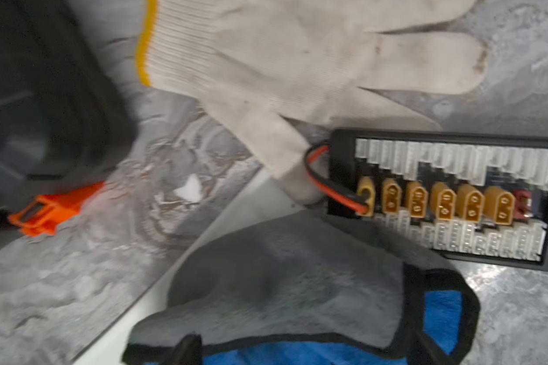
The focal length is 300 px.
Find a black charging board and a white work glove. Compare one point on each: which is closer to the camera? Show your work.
Black charging board: pixel (473, 200), depth ≈ 15.9 cm
White work glove: pixel (310, 32), depth ≈ 18.5 cm
Compare the depths: 15.9 < 18.5
Closer to the camera: black charging board
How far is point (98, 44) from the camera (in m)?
0.216
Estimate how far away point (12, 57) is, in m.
0.148
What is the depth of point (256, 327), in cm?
14.7
